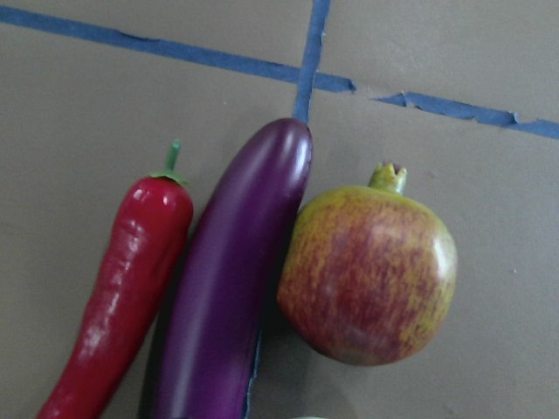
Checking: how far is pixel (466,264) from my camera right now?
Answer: 22.4 centimeters.
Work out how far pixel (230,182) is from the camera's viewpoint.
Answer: 18.4 centimeters.
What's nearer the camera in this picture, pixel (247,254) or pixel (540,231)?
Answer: Pixel (247,254).
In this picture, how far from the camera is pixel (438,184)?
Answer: 22.9 centimeters.
